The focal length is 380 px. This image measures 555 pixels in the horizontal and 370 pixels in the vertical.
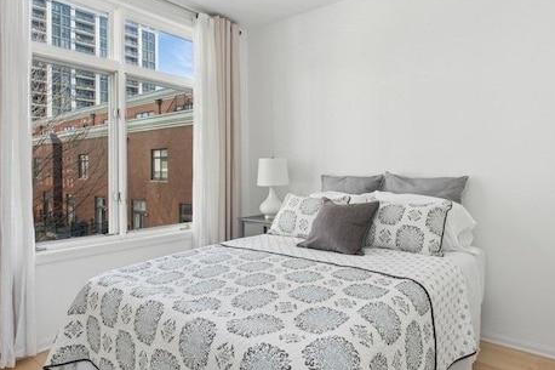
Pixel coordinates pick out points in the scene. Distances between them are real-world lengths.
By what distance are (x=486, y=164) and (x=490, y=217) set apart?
0.38m

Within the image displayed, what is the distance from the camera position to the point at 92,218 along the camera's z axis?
315 centimetres

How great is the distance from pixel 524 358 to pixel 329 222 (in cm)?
154

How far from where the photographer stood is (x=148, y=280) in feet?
6.07

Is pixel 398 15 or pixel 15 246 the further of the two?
pixel 398 15

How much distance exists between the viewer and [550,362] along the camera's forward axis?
2.26 m

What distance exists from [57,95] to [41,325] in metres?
1.63

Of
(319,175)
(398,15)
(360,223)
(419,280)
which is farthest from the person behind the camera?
(319,175)

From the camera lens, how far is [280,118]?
3888 mm

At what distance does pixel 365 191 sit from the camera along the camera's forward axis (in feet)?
9.84

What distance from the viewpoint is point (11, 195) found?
2.49 metres

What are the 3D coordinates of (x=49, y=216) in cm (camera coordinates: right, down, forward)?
(-165, 23, 289)

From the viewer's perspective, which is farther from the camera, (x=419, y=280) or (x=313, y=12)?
(x=313, y=12)

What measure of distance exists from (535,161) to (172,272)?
234cm

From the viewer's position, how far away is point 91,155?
3.13 meters

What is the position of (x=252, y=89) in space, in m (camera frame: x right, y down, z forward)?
(-0.26, -1.04, 4.15)

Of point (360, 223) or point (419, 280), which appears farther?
point (360, 223)

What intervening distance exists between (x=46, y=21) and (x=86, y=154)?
97cm

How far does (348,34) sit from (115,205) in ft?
8.12

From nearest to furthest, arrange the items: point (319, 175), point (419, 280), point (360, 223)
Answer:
point (419, 280) < point (360, 223) < point (319, 175)

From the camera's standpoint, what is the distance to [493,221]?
8.34ft

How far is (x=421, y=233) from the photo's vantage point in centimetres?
227

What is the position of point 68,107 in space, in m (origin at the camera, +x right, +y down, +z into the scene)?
(-1.55, -0.58, 2.97)
